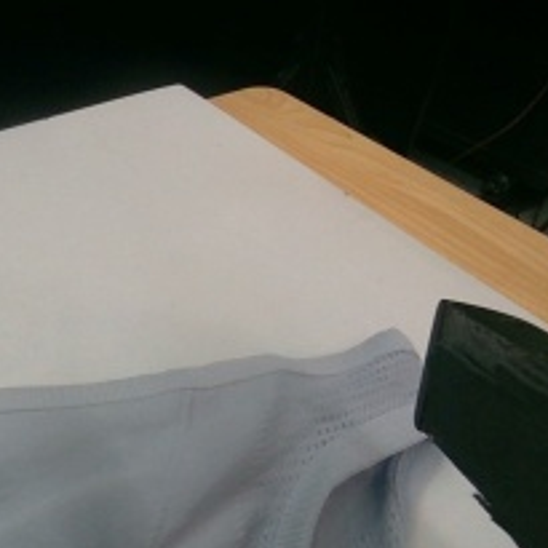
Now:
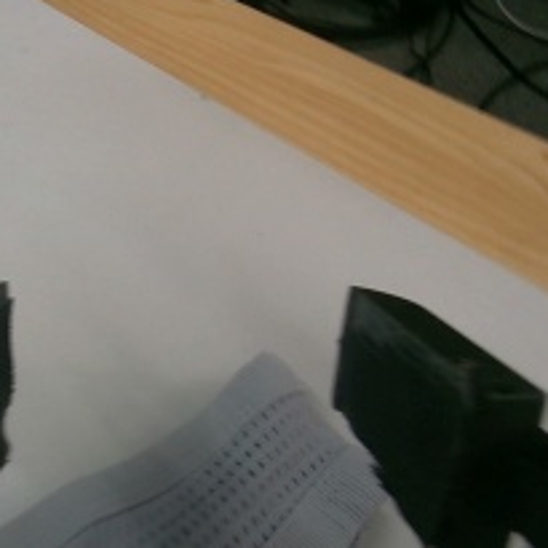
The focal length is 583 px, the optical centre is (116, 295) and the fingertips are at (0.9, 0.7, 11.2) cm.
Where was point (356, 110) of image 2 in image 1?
[459, 226]
